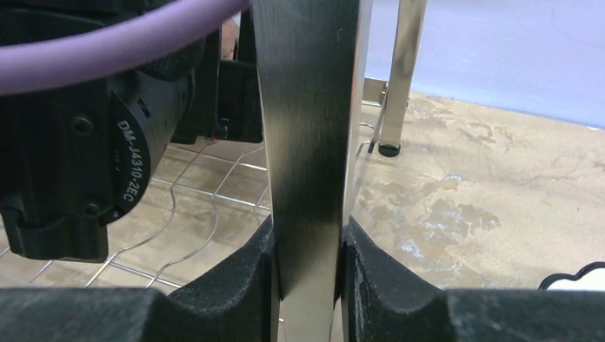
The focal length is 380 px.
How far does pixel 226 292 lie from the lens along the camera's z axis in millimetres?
75

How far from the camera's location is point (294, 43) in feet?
0.215

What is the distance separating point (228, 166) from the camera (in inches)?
15.64

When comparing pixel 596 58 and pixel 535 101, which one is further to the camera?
pixel 535 101

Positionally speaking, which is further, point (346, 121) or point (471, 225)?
point (471, 225)

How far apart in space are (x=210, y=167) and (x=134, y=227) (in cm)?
9.6

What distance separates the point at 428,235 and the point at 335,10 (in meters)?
0.296

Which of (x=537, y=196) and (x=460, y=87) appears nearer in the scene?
(x=537, y=196)

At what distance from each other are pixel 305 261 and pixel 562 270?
286 millimetres

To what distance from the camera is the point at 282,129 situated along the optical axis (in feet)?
0.258

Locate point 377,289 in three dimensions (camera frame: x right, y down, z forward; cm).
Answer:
(1.5, 2.4, 7.4)

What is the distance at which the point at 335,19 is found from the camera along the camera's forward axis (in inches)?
2.39

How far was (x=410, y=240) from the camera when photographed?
0.321 meters

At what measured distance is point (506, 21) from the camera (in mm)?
421

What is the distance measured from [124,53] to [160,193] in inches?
12.75

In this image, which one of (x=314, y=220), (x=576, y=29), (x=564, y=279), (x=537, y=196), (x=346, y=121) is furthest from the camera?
(x=576, y=29)

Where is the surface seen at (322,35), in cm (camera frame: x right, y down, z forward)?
(0.3, -2.2, 6.3)

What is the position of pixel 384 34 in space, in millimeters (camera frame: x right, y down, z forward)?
(106, -176, 486)

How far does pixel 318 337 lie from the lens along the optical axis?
13.8 centimetres

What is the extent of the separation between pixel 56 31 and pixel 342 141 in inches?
2.85

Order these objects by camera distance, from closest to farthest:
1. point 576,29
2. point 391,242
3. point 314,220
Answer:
point 314,220 < point 391,242 < point 576,29

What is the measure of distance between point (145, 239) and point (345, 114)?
0.309m

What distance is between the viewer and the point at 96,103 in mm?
101
